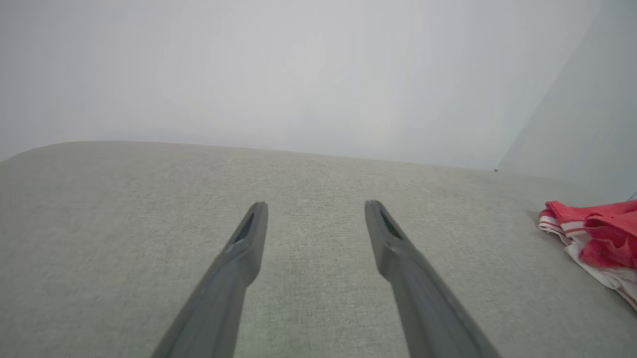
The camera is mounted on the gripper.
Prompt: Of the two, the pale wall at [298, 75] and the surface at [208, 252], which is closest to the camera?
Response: the surface at [208, 252]

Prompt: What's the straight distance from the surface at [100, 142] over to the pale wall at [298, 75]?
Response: 33.4 cm

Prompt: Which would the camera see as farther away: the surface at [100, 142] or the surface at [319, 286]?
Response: the surface at [100, 142]

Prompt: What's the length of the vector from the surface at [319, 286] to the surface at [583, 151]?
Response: 90.9 cm

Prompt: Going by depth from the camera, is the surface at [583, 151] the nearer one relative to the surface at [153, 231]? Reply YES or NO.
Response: NO

